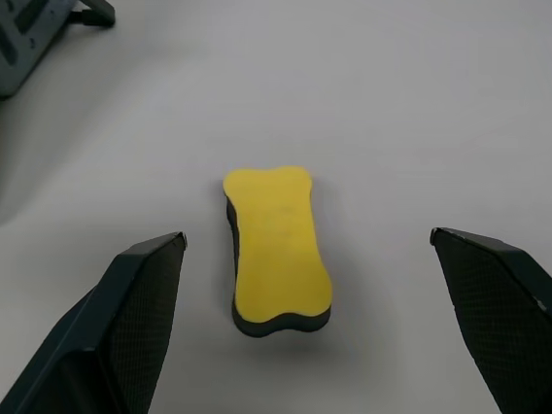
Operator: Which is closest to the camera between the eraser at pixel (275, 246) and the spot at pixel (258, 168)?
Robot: That's the eraser at pixel (275, 246).
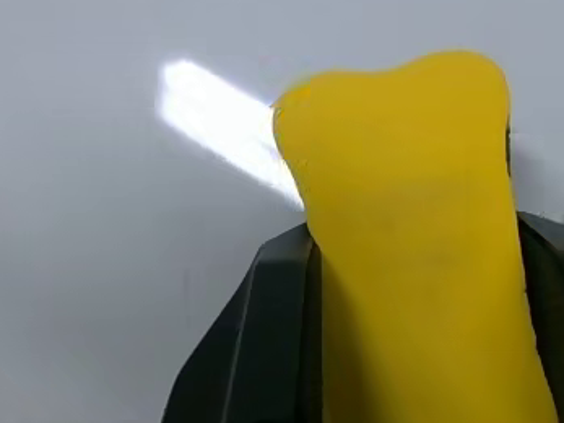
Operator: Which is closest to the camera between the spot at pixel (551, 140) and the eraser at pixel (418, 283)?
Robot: That's the eraser at pixel (418, 283).
